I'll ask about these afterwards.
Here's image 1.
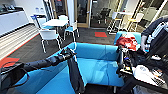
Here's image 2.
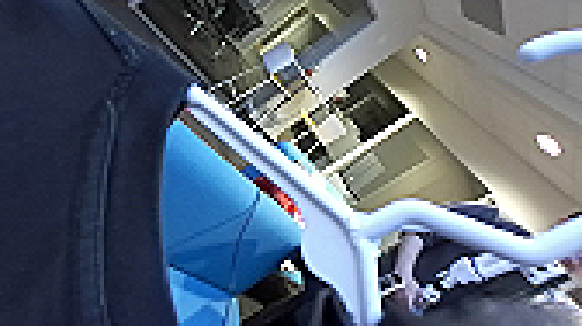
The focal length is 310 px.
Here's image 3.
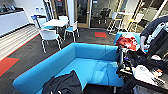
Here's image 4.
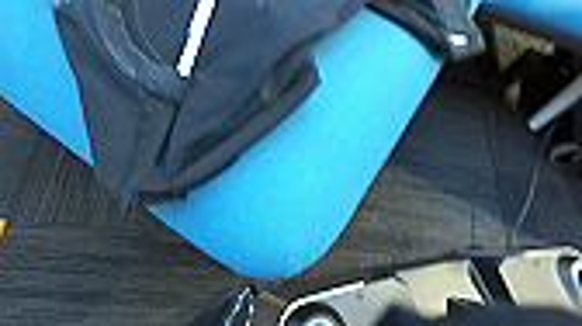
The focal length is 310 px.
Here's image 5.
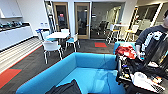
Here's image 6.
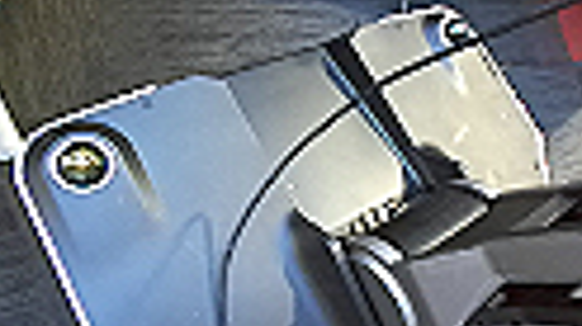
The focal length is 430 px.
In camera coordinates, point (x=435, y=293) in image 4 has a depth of 22.0 inches.
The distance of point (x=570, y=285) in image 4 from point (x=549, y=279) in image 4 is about 1.7 inches.
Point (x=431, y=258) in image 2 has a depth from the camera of 40.6 inches.
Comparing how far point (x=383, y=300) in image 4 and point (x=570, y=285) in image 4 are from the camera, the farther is point (x=570, y=285) in image 4.
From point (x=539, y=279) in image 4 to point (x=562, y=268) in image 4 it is 2.6 inches.
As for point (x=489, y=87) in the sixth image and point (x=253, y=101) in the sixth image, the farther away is point (x=489, y=87) in the sixth image.
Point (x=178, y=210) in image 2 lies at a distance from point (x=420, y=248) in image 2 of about 32.4 inches.
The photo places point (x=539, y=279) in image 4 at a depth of 22.5 inches.
